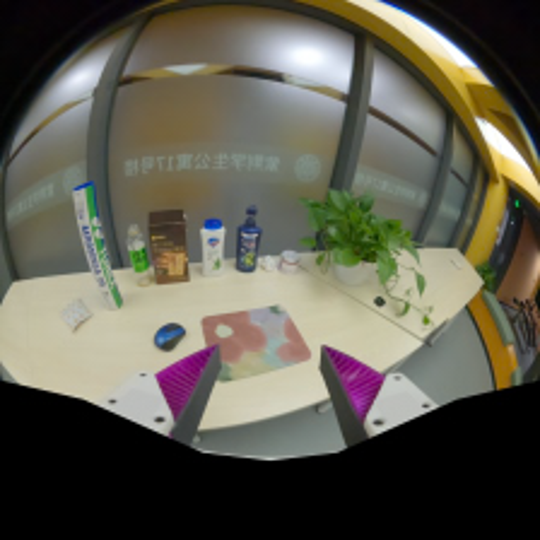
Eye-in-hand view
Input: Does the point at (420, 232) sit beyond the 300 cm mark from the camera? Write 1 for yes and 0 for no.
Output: 0
